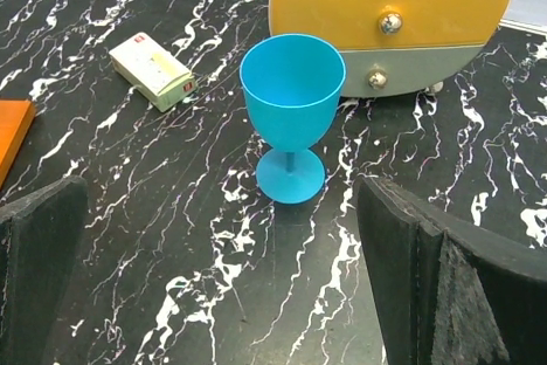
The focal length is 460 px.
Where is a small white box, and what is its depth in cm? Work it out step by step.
Position in the image: (153, 70)
Edges: (136, 87), (168, 53)
Span in pixels = √((168 - 136)² + (87 - 53)²) = 47 px
Physical span ≈ 5.8 cm
Depth = focal length × physical span / span in pixels = 460 × 5.8 / 47 = 56.8 cm
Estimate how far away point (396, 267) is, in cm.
11.4
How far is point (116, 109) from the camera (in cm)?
58.1
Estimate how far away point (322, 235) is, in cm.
45.9
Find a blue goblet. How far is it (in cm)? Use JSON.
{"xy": [293, 75], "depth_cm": 41.8}
